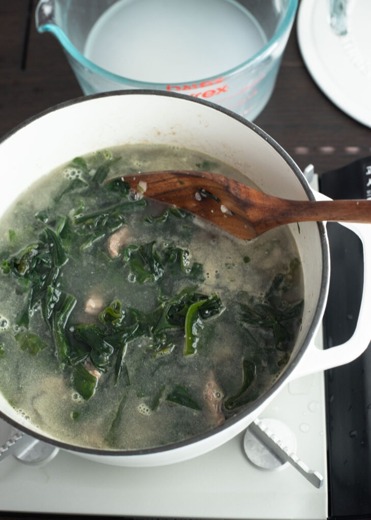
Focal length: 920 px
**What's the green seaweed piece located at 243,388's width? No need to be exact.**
11 millimetres

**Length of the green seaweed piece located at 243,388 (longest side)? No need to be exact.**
38 millimetres

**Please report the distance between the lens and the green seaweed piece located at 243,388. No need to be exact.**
640 millimetres

